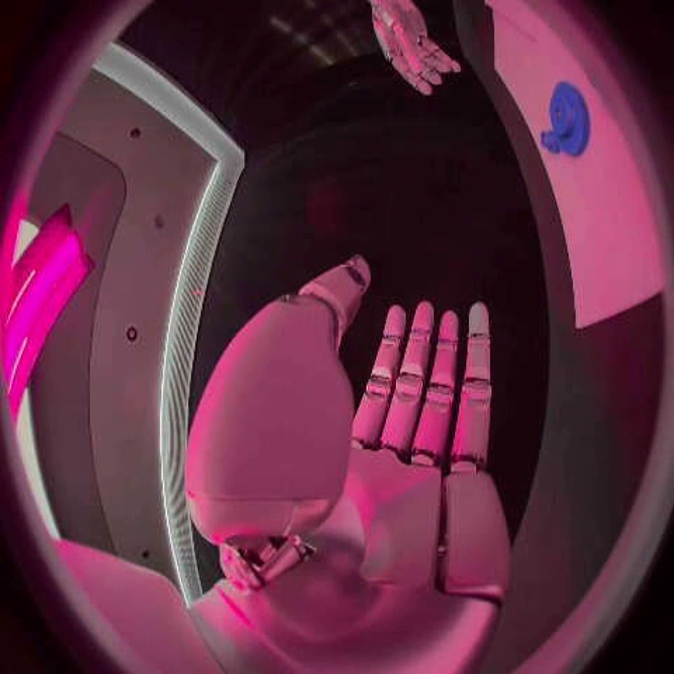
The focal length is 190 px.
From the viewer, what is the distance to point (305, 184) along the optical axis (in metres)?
0.807

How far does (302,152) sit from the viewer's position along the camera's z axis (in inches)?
33.58

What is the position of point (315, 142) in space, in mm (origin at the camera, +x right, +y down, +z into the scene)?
(-125, -831, 808)

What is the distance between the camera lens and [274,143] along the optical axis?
3.463ft

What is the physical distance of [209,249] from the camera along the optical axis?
1.339m

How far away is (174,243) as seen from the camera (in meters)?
1.127

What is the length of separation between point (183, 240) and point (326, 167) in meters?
1.289

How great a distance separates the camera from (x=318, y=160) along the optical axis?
0.779 m

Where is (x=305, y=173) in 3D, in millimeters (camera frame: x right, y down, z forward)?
(-168, -663, 819)

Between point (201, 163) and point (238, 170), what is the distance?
1.097ft

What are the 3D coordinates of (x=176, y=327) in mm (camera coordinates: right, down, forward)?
(-1389, -62, 1273)

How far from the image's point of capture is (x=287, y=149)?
950 millimetres

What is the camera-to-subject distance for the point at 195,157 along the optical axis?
1.036 meters

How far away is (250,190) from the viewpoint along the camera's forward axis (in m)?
1.146
